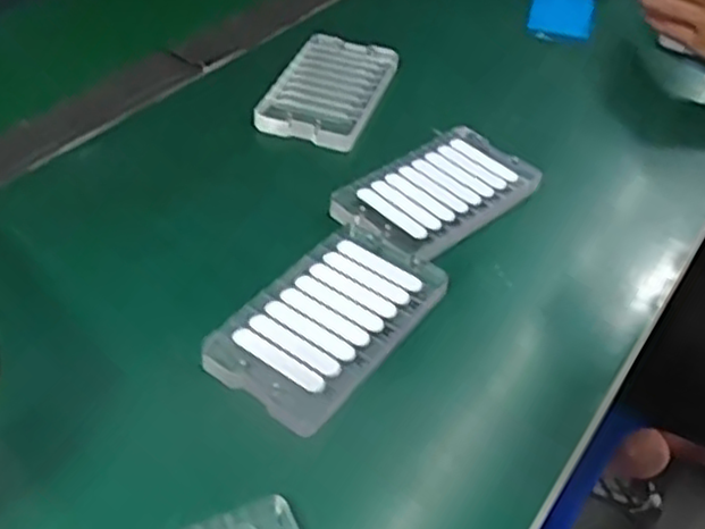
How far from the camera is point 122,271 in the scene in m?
0.41

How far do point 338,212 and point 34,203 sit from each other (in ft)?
0.57

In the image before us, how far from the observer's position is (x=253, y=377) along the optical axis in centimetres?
34.5

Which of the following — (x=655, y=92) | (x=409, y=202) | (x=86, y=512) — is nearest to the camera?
(x=86, y=512)

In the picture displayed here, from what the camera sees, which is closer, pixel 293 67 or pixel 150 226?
pixel 150 226

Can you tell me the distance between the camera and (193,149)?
0.49 m

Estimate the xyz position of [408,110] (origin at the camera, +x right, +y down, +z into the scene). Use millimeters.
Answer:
(39, -110, 547)

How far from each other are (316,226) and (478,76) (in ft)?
0.53

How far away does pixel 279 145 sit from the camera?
1.633 feet

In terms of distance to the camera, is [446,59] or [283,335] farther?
[446,59]

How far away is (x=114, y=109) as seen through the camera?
51.5 centimetres

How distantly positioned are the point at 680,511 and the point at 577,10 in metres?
0.69

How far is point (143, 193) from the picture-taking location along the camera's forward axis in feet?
1.52

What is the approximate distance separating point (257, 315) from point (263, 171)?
143 millimetres

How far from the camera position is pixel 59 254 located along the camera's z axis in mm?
411

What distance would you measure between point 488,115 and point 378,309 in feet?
0.65

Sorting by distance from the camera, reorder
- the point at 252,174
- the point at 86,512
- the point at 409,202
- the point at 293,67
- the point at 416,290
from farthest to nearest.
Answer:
the point at 293,67 → the point at 252,174 → the point at 409,202 → the point at 416,290 → the point at 86,512

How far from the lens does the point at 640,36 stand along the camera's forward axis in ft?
2.03

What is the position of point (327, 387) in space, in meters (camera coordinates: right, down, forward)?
(-0.011, 0.055, 0.343)

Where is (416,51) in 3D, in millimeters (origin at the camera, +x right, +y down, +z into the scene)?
(45, -150, 542)

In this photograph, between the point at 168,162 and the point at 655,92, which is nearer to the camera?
the point at 168,162

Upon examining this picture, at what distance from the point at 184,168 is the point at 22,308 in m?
0.15

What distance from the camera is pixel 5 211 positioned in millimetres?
423
